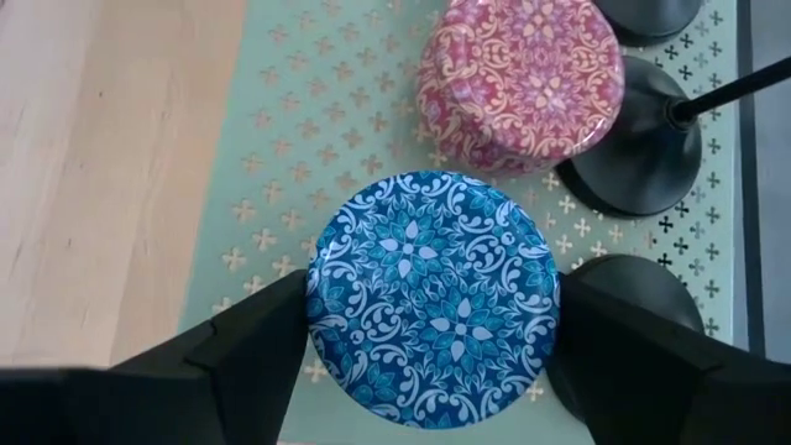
**How far does the arm still need to advance before the fingertips are even with the pink candle at (519,80)? Answer in a sentence.**
I'd say 1.0 inches.

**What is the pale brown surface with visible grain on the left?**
It looks like a light wooden surface, such as a floor or tabletop.

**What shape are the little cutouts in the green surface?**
They are shaped like small crosses or plus signs.

**Which direction, up or down in its own view, must the hand go to point right at the pink candle at (519,80)? Answer in a sentence.**
Head up to aim at the pink candle at (519,80).

**Which side would I find the pink candle at (519,80) on relative to my fingers, left or right? Tell me briefly.**
Right for the pink candle at (519,80).

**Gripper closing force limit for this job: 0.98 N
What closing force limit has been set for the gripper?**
It's set to 0.98 N.

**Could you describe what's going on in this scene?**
A gripper's dark jaws are on either side of a round, blue patterned object, seen from above. Near it is a round pink patterned one, along with some black round bases, on a pale green perforated surface. Light wood is visible along the left side.

